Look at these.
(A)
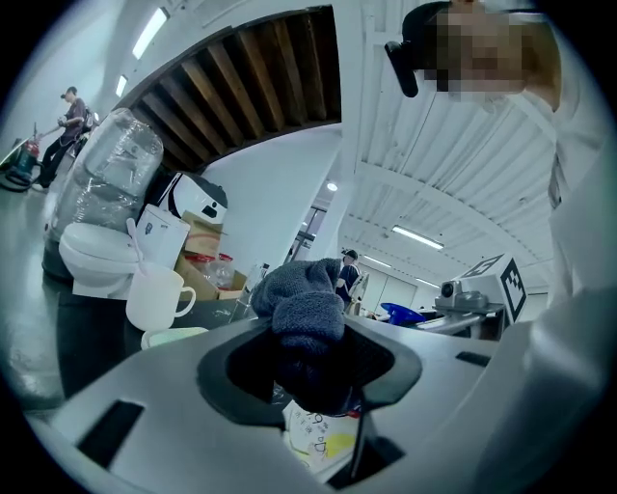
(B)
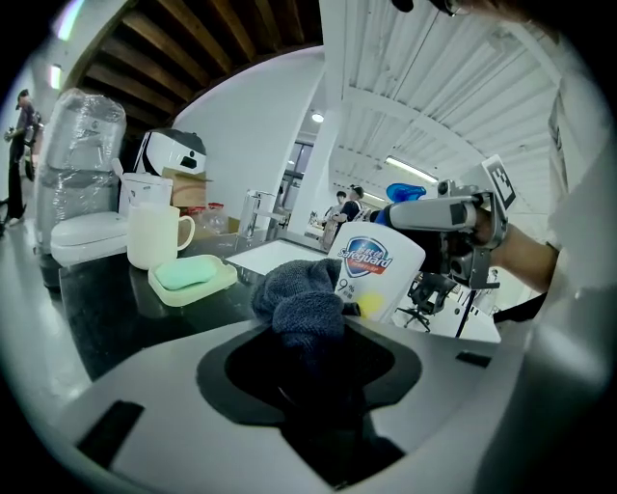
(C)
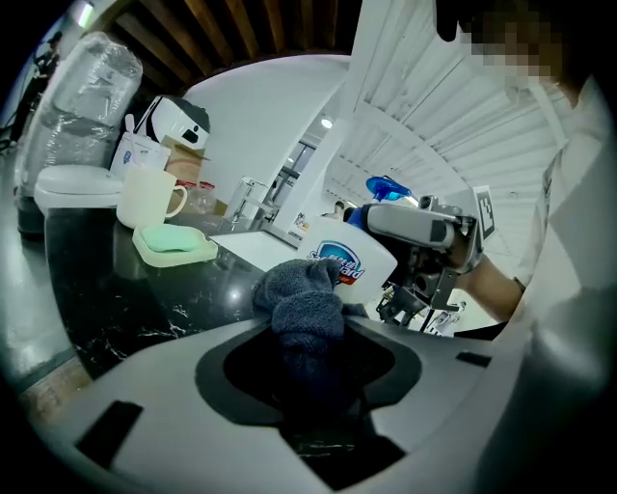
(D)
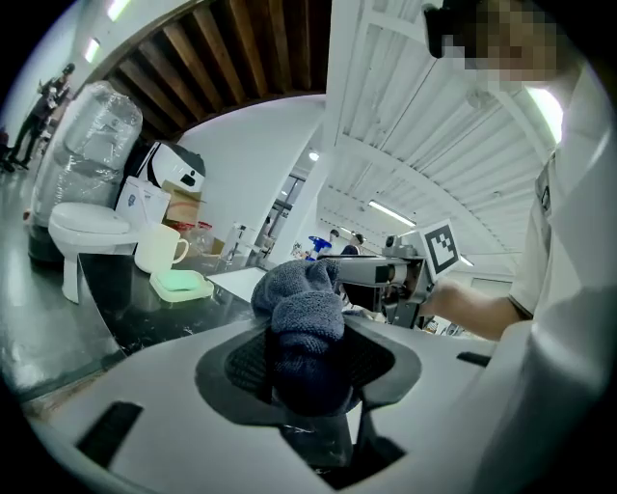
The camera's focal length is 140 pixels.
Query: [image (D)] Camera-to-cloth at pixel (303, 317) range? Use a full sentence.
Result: Looking through the camera, the cloth at pixel (303, 317) is about 0.08 m away.
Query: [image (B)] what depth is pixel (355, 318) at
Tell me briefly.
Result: The distance between the lens and pixel (355, 318) is 0.09 m.
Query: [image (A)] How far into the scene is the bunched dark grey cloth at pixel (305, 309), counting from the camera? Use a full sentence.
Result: The bunched dark grey cloth at pixel (305, 309) has a depth from the camera of 0.08 m.
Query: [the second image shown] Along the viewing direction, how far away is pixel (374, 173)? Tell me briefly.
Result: The z-distance from the camera to pixel (374, 173) is 3.69 m.
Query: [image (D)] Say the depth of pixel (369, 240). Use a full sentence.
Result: From where the picture was taken, pixel (369, 240) is about 4.75 m away.
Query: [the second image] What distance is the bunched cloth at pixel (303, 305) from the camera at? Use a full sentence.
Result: The bunched cloth at pixel (303, 305) has a depth from the camera of 0.08 m.
